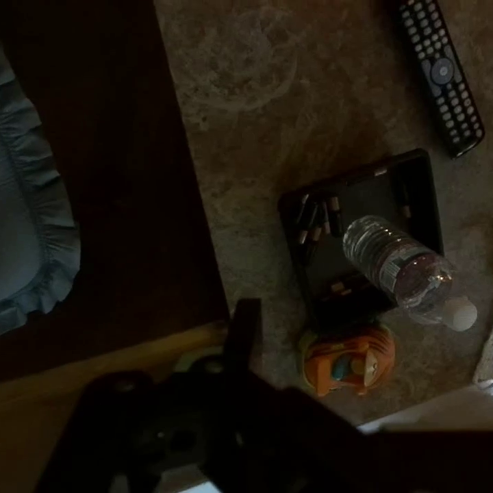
> To grasp the bottle, what opening width is needed?
2.3 inches
> Let me know the depth of the bottle.
18.2 inches
> Please compare the stripy orange toy and the black remote and say which is nearer to the camera.
the black remote
